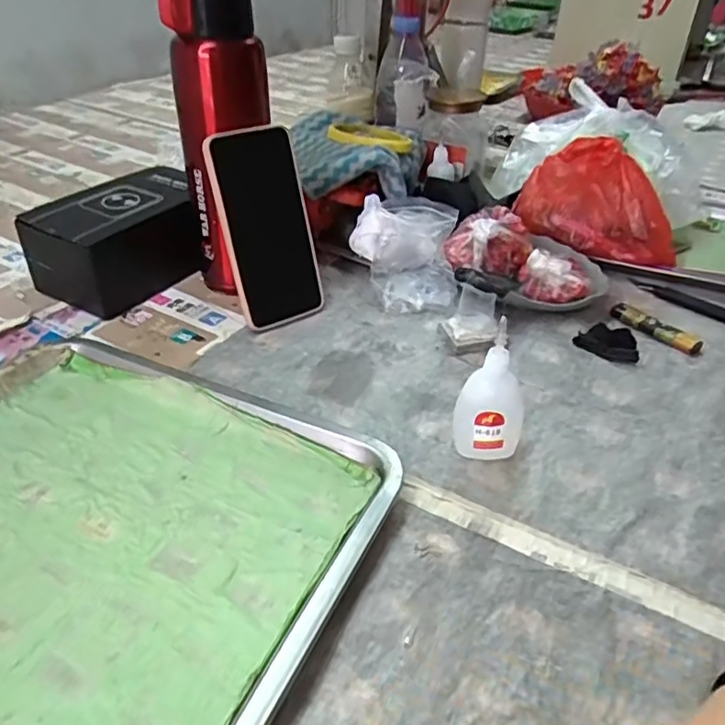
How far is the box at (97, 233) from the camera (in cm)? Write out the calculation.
Opposite edges: (30, 277), (198, 219)
Physical size parallel to the image plane ≈ 17.1 cm
Size in pixels = √((198 - 30)² + (277 - 219)²) = 178 px
Focal length ≈ 610 px
Distance = focal length · physical size / size in pixels = 610 · 17.1 / 178 = 58.6 cm
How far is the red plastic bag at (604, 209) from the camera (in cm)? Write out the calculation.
Opposite edges: (512, 209), (664, 210)
Physical size parallel to the image plane ≈ 15.3 cm
Size in pixels = √((664 - 512)² + (210 - 209)²) = 152 px
Distance = focal length · physical size / size in pixels = 610 · 15.3 / 152 = 61.4 cm
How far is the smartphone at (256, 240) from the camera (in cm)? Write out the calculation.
Opposite edges: (241, 129), (289, 323)
Physical size parallel to the image plane ≈ 17.1 cm
Size in pixels = √((289 - 241)² + (323 - 129)²) = 200 px
Distance = focal length · physical size / size in pixels = 610 · 17.1 / 200 = 52.2 cm
